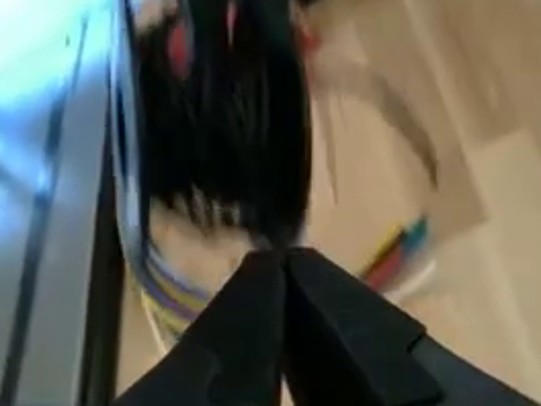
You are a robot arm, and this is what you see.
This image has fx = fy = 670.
Prompt: How far is the surface at [50, 320] from me, looking through this camera? Answer in millimeters. A rough figure will do.
Response: 1869 mm

Prompt: How far is the surface at [265, 396] from me, looking through this camera? Answer in millimeters. A rough figure will do.
Response: 62 mm

Prompt: How far is the surface at [25, 134] from me, looking through this camera? Answer in millimeters. A rough figure will do.
Response: 2576 mm

Prompt: How far is the surface at [60, 236] from me, looking through this camera? Answer in millimeters. A rough figure will do.
Response: 2070 mm

